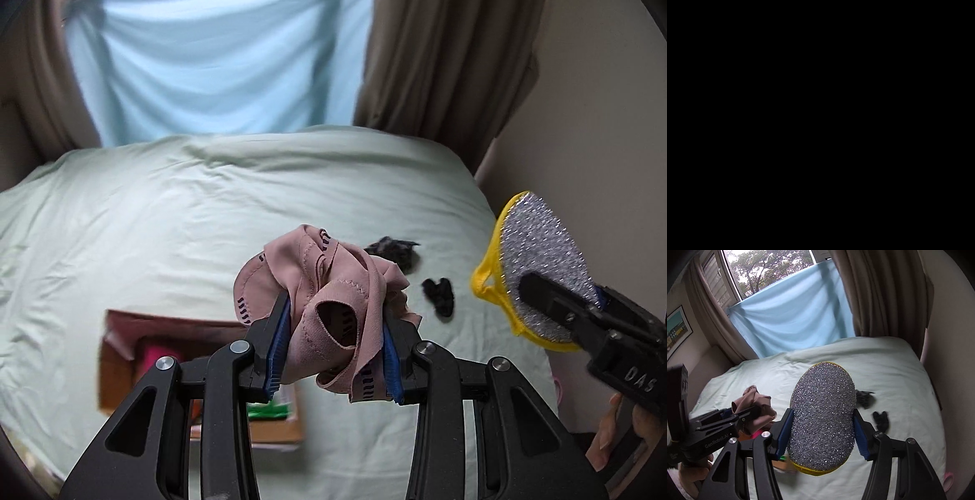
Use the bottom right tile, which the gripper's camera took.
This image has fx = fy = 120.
Input: Can I get the width of the glittery scrubber located at column 822, row 415, in mm?
Output: 55
Input: what depth is the glittery scrubber located at column 822, row 415 at
[mm]
Output: 99
